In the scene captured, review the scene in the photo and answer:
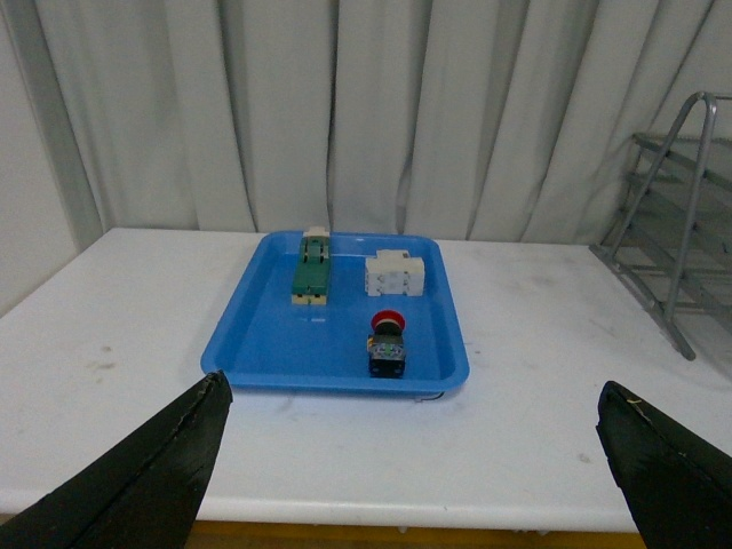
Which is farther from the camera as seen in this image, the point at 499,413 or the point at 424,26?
the point at 424,26

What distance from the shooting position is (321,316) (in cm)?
56.2

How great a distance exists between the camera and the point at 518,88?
0.612 meters

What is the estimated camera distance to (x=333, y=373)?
47.8 cm

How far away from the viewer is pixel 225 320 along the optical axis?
0.494 m

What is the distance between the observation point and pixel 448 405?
44.7 cm

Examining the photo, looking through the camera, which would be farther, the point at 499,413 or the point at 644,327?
the point at 644,327

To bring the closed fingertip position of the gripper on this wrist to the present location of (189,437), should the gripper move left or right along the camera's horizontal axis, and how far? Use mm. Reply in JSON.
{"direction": "left", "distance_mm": 40}

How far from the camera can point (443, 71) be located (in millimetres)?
590

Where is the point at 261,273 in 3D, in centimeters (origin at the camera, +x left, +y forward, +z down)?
(13.8, 60.6, -1.0)

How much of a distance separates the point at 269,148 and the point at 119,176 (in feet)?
0.791

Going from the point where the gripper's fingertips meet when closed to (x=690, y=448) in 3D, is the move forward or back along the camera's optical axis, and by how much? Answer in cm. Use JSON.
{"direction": "back", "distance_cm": 2.5}

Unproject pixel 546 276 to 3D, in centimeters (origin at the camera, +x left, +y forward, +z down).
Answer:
(-26.3, 66.4, -0.7)

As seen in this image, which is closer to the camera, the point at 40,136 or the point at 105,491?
the point at 105,491

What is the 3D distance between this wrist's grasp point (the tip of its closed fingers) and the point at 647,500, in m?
0.051

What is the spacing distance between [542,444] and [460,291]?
25.6 centimetres

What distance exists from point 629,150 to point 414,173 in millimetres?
315

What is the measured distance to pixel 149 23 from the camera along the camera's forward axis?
0.571 metres

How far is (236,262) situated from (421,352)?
0.320m

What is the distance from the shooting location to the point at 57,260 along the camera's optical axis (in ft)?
2.130

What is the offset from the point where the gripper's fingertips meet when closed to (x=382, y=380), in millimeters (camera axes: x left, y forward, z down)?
(-7, 327, 71)

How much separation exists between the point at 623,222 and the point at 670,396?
293mm

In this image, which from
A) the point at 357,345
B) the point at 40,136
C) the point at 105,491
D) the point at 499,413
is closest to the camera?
the point at 105,491

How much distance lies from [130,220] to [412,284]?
47.7cm

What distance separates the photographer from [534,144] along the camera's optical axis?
66.4cm

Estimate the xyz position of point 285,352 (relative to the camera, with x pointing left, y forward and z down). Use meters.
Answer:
(0.088, 0.502, 0.079)

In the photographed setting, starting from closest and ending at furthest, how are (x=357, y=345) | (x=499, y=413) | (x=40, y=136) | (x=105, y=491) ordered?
(x=105, y=491) < (x=499, y=413) < (x=357, y=345) < (x=40, y=136)
